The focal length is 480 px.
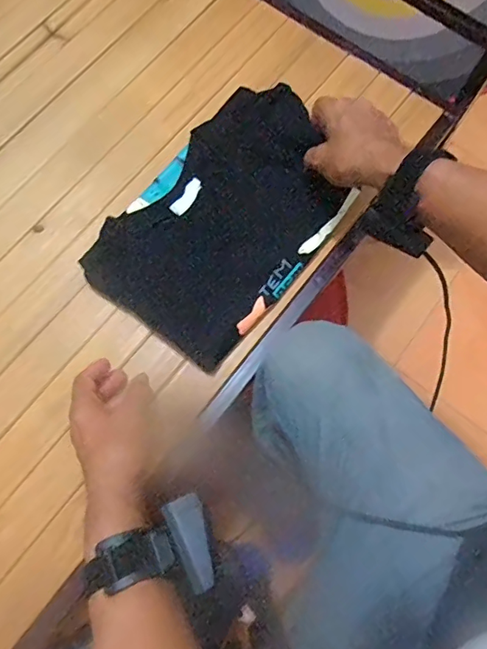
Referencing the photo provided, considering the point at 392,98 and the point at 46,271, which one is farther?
the point at 392,98

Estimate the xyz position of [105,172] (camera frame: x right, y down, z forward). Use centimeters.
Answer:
(-16.9, -18.5, 59.0)

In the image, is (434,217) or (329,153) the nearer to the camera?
(434,217)

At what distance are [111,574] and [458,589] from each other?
0.961ft

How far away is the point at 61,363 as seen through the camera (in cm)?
53.9

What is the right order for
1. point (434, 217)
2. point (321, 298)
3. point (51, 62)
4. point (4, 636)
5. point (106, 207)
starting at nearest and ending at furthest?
point (434, 217)
point (4, 636)
point (106, 207)
point (51, 62)
point (321, 298)

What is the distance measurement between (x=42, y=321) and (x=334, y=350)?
0.33 meters

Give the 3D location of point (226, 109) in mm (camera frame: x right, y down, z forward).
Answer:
(-22, -268, 605)

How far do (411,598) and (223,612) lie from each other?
16.5cm

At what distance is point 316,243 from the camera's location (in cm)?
56.3

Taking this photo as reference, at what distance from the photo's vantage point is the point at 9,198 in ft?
1.91

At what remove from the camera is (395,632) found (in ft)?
1.35

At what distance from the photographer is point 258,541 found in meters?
0.46

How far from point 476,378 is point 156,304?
0.72 meters

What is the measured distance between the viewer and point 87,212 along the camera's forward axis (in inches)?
22.87

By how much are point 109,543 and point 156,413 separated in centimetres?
13.5

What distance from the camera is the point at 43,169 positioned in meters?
0.58

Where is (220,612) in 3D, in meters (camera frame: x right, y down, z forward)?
(-0.020, 0.247, 0.415)

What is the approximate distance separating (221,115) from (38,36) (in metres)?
0.31

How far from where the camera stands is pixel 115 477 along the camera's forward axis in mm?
375

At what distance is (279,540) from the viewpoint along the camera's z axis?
1.498ft

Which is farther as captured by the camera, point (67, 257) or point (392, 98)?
point (392, 98)

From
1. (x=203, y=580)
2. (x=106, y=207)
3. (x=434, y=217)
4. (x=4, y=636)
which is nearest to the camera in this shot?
(x=203, y=580)
